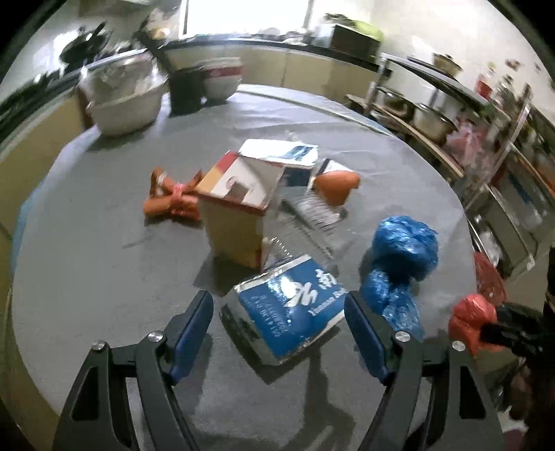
nearer the camera, the point at (154, 101) or the point at (431, 182) = point at (154, 101)
the point at (312, 132) range from camera (mm) = 380
the point at (184, 72) distance from viewpoint (mm) = 313
the point at (250, 115) vs the point at (305, 77) nearer = point at (250, 115)
sensor-to-point at (162, 308) distance (mm) = 153
